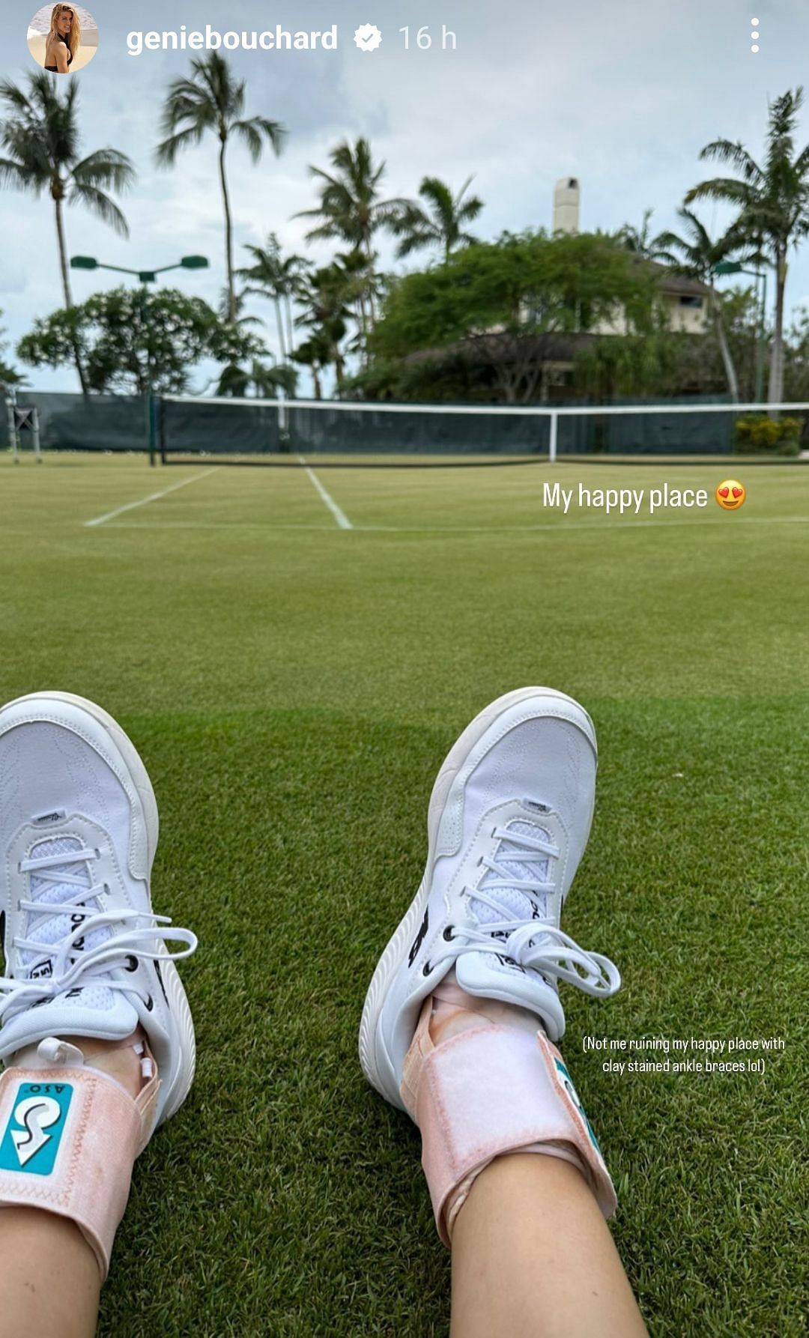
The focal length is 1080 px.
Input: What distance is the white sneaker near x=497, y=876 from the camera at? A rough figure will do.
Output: about 66cm
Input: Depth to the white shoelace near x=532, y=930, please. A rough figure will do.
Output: about 58cm
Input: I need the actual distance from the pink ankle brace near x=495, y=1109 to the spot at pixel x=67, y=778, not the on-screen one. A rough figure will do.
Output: about 35cm
